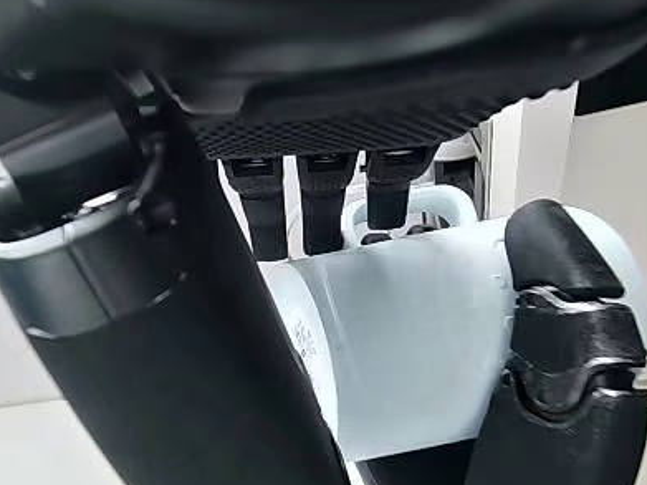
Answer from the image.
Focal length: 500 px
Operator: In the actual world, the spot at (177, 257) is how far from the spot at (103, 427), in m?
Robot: I'd say 0.028 m.
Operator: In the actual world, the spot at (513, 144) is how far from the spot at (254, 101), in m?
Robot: I'd say 0.432 m.
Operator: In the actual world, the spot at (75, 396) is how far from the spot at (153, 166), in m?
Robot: I'd say 0.034 m.
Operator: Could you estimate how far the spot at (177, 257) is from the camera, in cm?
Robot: About 6.4 cm.
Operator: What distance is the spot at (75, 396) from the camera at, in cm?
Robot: Around 6.5 cm.
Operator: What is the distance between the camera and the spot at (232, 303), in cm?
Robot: About 7.3 cm.
